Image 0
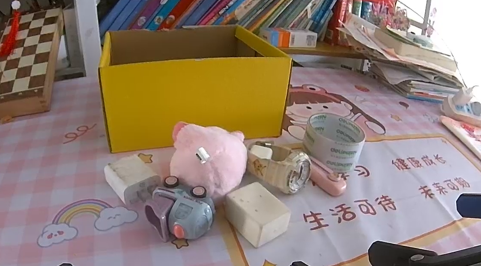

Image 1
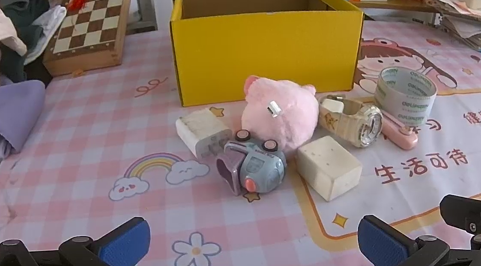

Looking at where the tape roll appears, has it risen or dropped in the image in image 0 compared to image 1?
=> Dropped
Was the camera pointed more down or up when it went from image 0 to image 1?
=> Down
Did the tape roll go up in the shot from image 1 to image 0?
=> No
